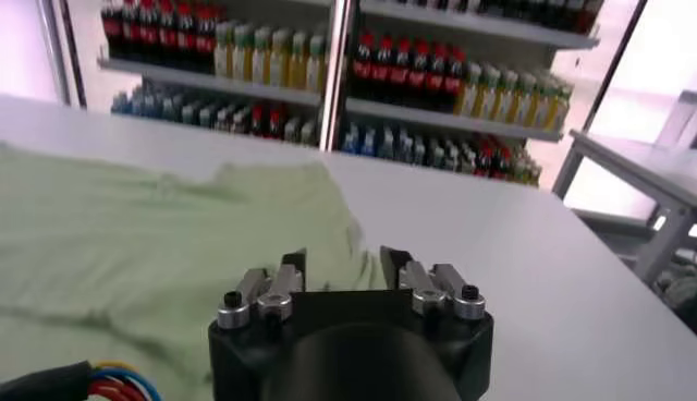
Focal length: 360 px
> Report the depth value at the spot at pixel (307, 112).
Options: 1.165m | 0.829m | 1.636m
1.636m
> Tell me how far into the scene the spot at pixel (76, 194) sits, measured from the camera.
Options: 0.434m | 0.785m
0.434m
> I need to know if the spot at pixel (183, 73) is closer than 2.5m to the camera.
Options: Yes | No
Yes
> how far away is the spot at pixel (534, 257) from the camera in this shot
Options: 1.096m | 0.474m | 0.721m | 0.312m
0.474m
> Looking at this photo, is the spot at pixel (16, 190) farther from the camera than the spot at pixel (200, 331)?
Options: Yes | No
Yes
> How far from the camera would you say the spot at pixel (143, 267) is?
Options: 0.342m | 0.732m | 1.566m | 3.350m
0.342m
